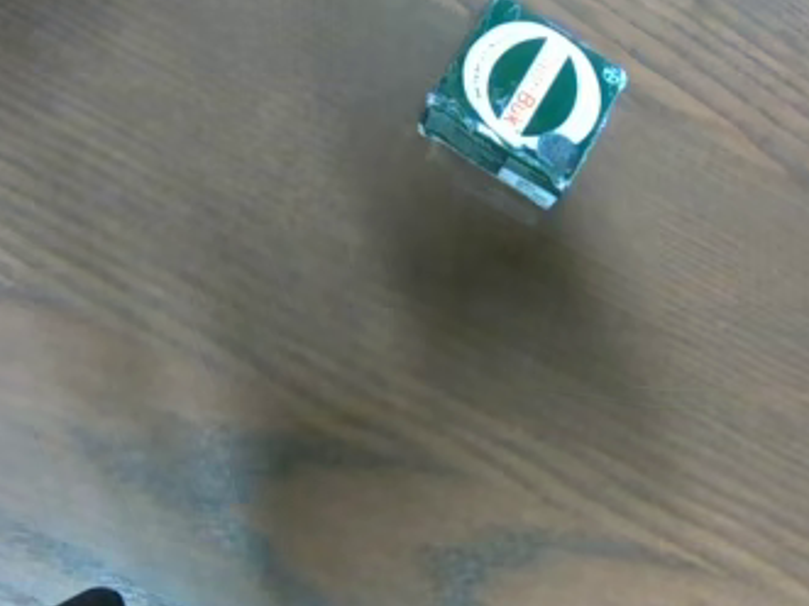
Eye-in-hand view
How wide is the green packet at (529, 89) from the gripper's point of view, in millimeters? Just the number. -> 62
